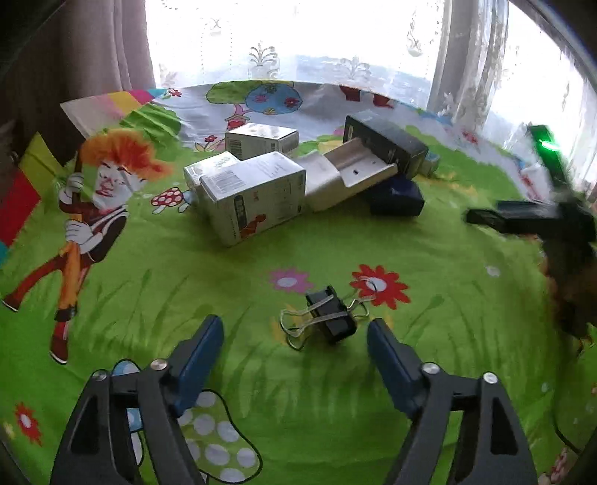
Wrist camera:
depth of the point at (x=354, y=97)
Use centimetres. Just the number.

33.6

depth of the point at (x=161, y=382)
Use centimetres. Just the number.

6.1

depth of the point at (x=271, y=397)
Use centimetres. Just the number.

9.9

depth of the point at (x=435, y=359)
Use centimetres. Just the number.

11.0

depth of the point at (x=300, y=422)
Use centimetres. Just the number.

9.1

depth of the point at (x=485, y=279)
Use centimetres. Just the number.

14.9

